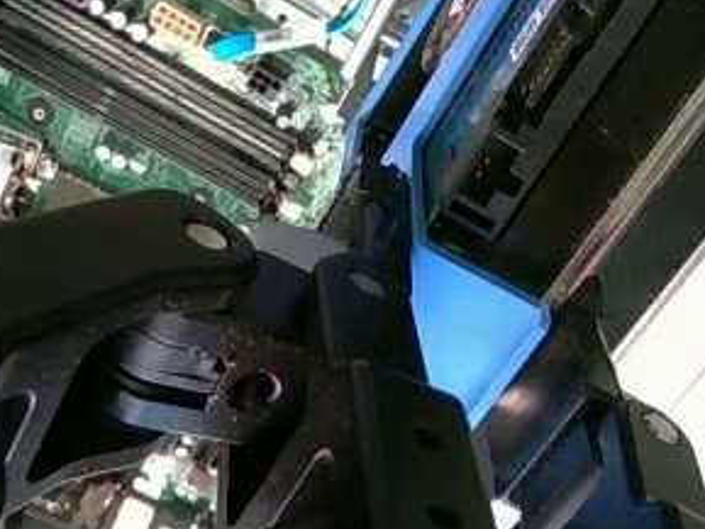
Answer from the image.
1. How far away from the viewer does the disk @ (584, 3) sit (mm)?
139
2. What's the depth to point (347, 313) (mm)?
109
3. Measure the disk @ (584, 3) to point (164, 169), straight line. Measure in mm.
307
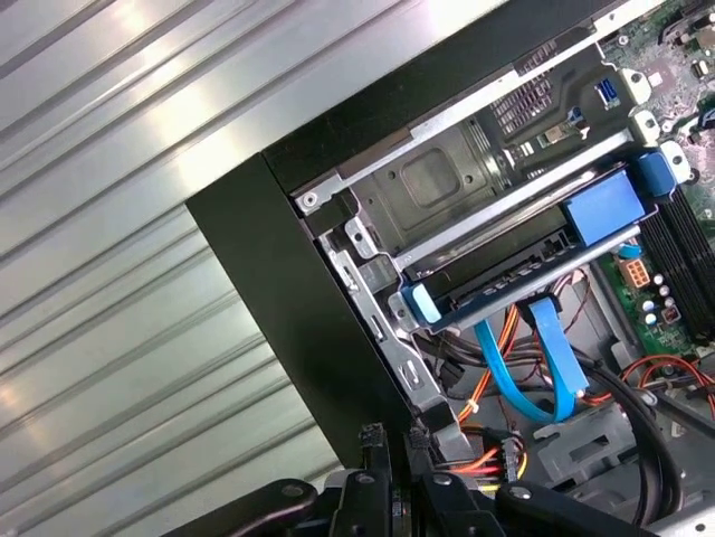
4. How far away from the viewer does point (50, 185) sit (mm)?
353
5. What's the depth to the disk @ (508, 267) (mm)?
191
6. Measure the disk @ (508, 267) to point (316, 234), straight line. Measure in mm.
84
